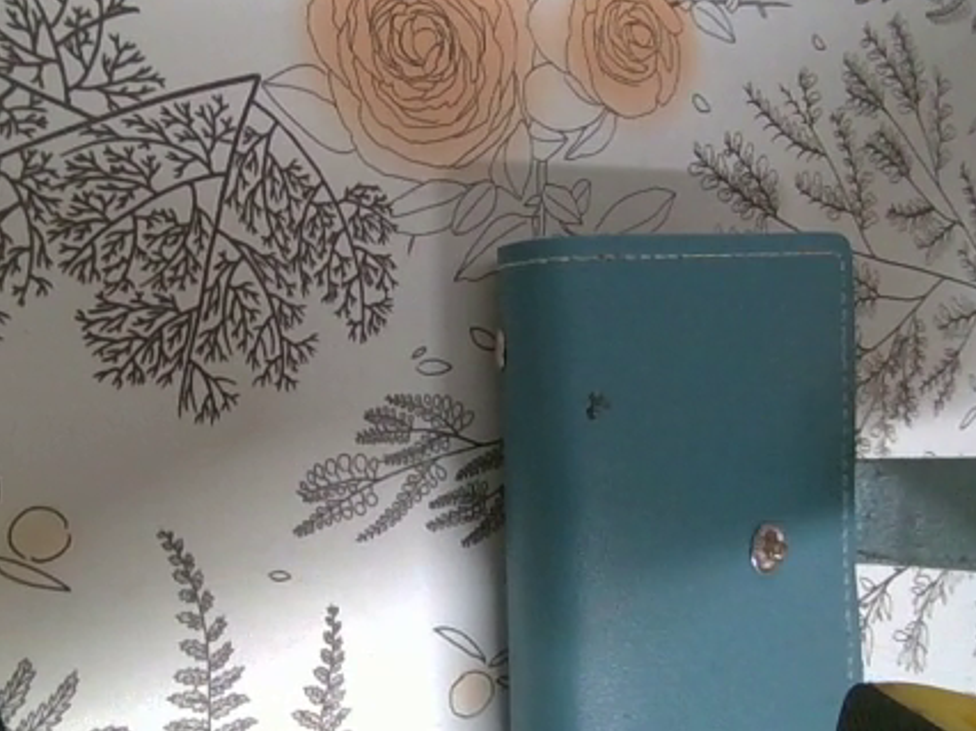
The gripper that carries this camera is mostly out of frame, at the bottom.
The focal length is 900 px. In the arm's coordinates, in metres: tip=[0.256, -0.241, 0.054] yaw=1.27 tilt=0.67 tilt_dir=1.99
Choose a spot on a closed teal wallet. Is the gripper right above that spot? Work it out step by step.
Closed teal wallet: pixel (679, 562)
Spot straight below the gripper: (272, 636)
Offset right in the image ≈ 0.057 m
Offset up in the image ≈ 0.007 m
Image right, in the arm's axes = (cos(yaw), sin(yaw)) = (cos(1.27), sin(1.27)) = (0.296, 0.955)
Image up, in the arm's axes = (-sin(yaw), cos(yaw)) = (-0.955, 0.296)
Move = offset right · image right + offset up · image up = 0.057 · (0.296, 0.955) + 0.007 · (-0.955, 0.296) = (0.010, 0.057) m
New position = tip + move = (0.256, -0.241) + (0.010, 0.057) = (0.266, -0.184) m
Length of the move = √(0.010² + 0.057²) = 0.058 m
Lined up (within 0.02 m)? 0.058 ≥ 0.02, so no
